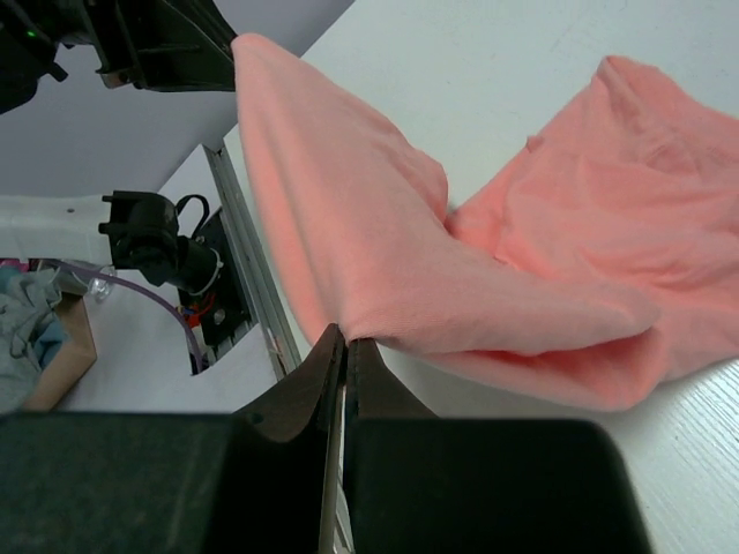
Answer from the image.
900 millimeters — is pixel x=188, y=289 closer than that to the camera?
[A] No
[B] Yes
[B]
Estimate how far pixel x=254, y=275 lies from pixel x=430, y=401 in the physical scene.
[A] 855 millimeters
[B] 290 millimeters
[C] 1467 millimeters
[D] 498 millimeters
[B]
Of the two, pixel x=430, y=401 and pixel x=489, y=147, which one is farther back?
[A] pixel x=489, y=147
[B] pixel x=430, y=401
[A]
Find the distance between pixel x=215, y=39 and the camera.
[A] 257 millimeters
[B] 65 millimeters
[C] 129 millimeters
[A]
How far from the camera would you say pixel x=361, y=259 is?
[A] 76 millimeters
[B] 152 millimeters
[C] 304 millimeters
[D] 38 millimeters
[B]
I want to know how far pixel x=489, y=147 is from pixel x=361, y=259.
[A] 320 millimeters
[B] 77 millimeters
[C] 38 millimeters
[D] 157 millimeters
[A]
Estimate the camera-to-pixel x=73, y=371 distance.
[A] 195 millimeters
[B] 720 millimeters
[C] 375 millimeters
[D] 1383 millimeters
[B]
